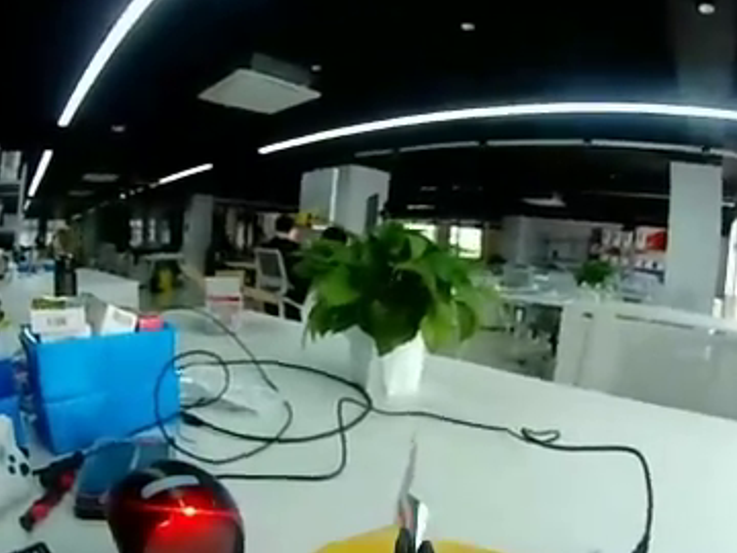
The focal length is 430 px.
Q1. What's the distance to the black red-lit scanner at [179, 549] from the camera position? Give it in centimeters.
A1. 20.1

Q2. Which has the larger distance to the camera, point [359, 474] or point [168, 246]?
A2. point [168, 246]

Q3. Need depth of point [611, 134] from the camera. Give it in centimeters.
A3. 413.6

